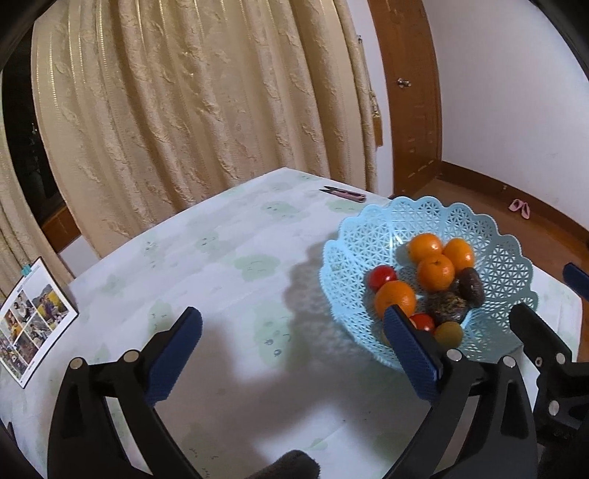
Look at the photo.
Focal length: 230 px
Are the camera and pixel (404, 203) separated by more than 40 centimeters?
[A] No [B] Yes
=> [A]
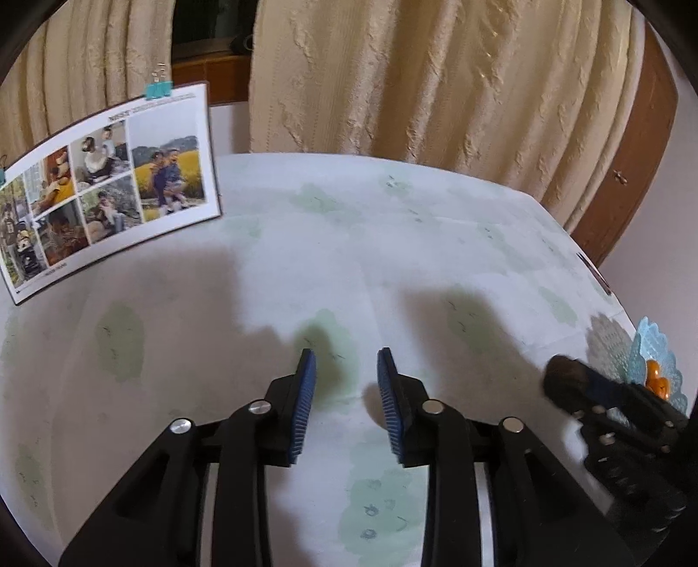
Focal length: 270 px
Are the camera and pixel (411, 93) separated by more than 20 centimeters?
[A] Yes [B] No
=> [A]
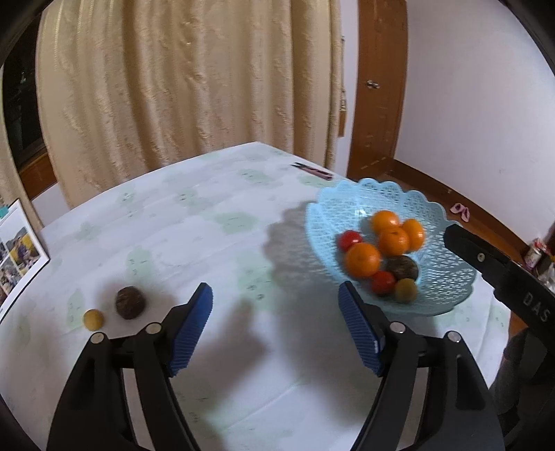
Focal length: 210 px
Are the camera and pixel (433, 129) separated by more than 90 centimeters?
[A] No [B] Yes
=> [B]
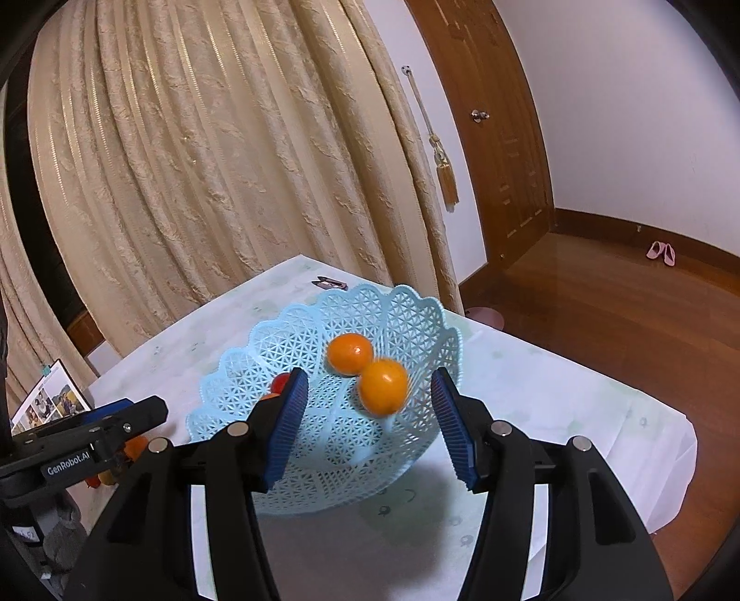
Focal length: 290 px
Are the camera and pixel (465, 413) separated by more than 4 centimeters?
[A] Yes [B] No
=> [A]
